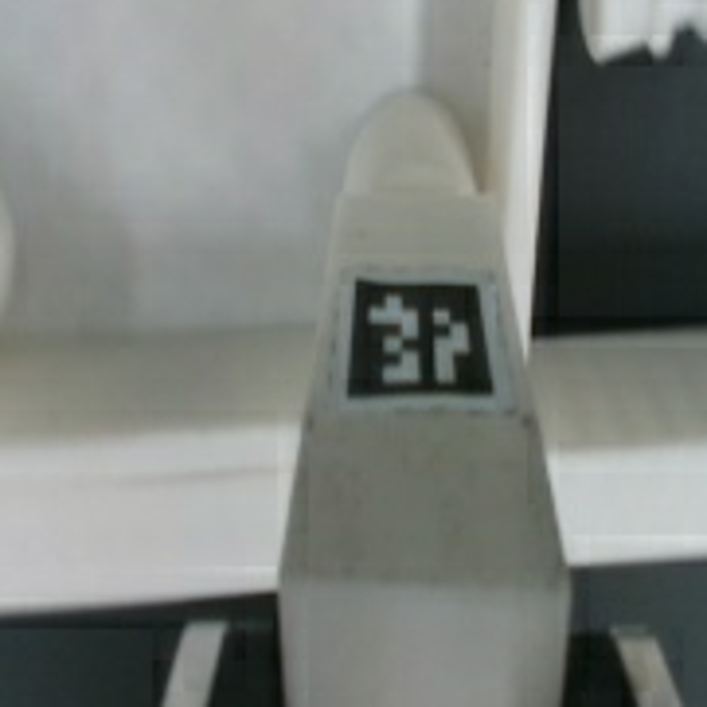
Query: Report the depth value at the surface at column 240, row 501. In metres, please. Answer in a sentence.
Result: Its depth is about 0.154 meters.
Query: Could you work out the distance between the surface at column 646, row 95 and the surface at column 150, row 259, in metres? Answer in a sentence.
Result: It's about 0.128 meters.
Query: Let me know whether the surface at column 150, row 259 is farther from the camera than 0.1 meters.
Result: Yes
